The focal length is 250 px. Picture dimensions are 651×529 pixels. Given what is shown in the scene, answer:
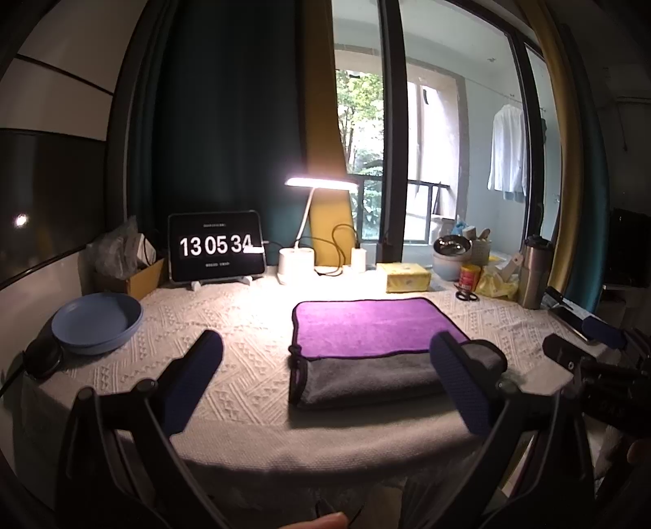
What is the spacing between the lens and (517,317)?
0.42 m

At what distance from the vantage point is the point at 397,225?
2.729 feet

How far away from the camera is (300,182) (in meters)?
0.48

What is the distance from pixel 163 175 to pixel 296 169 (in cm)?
38.0

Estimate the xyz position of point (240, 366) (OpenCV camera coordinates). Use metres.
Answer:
(-0.114, 0.141, 0.306)

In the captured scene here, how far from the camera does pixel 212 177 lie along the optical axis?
59.9cm

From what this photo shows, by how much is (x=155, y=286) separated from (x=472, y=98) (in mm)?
3039

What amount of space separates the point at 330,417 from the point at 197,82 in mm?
799

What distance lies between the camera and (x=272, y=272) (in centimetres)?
69.3

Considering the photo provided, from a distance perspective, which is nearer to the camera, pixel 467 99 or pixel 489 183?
pixel 489 183

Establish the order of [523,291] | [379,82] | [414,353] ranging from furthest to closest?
[379,82]
[523,291]
[414,353]

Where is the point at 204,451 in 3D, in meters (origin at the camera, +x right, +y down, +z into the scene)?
(-0.115, 0.180, 0.168)

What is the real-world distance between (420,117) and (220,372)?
3.35 meters

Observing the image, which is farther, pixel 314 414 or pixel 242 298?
pixel 242 298

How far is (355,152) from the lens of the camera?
8.462 feet

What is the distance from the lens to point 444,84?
198.0 centimetres

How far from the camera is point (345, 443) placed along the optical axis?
0.655ft

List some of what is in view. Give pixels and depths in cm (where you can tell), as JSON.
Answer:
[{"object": "clock tablet", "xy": [216, 246], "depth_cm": 59.0}, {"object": "lit desk lamp", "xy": [297, 261], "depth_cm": 64.0}, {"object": "white tablecloth", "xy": [244, 326], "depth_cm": 41.1}, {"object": "yellow box", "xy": [407, 277], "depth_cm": 57.7}, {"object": "blue bowl", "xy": [97, 324]}, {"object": "folded towel", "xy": [379, 326], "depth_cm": 42.7}]
